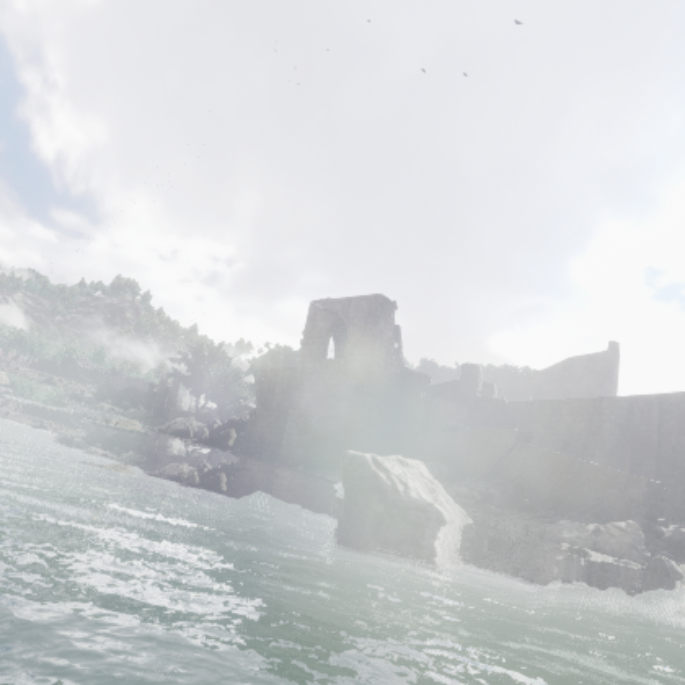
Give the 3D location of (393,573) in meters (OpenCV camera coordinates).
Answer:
(1.29, 6.08, 13.44)

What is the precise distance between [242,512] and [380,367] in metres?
20.7

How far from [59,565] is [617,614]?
11195mm

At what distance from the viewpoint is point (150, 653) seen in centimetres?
561

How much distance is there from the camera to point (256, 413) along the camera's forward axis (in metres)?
38.4

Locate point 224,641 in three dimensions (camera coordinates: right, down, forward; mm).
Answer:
(-1619, 4093, 6733)

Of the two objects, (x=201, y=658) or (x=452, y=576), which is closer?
(x=201, y=658)

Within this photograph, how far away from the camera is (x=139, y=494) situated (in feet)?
60.3

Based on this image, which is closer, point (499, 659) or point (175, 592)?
point (175, 592)

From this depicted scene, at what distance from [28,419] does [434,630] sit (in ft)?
103

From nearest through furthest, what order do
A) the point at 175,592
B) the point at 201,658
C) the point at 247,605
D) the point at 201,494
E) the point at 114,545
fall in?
the point at 201,658
the point at 175,592
the point at 247,605
the point at 114,545
the point at 201,494

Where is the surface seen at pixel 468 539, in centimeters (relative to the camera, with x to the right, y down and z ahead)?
(386, 619, 1631)

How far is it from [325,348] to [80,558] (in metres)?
26.8

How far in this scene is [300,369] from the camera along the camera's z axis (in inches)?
1398

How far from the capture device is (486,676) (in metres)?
8.35

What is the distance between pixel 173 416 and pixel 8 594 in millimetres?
48490

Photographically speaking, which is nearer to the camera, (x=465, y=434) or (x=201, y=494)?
(x=201, y=494)

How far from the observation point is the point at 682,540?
1677cm

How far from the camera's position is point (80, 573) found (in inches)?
302

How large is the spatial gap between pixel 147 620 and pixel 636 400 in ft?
99.2

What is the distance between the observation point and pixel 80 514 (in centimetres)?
1217

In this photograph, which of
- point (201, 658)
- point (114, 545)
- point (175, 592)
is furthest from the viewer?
point (114, 545)

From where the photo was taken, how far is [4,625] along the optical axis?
4.53 m
